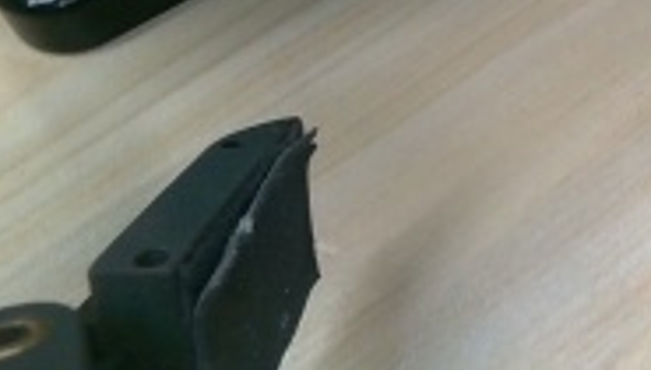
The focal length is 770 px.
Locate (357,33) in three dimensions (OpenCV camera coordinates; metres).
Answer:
(0.007, -0.030, 0.151)

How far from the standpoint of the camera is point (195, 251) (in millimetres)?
73

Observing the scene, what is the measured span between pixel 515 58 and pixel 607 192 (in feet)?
0.10

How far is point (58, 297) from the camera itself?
0.451 ft

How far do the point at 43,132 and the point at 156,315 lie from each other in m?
0.09

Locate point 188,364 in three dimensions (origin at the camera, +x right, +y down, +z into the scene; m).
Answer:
(-0.011, 0.015, 0.070)

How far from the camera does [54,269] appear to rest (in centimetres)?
13.9

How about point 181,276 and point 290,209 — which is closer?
point 181,276

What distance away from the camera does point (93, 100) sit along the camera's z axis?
15.2cm

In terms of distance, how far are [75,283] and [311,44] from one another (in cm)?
5.8

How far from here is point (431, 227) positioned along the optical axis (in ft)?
0.44

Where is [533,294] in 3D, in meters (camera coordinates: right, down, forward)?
(0.035, 0.018, 0.126)

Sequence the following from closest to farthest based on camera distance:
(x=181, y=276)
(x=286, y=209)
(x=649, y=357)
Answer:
(x=181, y=276)
(x=286, y=209)
(x=649, y=357)

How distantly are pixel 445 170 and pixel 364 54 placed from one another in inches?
1.14

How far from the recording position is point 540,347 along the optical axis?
12.3 cm

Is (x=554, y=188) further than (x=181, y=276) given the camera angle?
Yes

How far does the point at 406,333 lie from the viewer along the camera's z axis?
0.13 meters

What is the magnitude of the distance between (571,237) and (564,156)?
1.6cm

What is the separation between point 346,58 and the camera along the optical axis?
149 mm

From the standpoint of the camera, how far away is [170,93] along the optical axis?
5.92 inches

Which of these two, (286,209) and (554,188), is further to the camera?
(554,188)

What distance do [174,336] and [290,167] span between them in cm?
2.8

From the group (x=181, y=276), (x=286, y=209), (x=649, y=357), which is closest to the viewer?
(x=181, y=276)
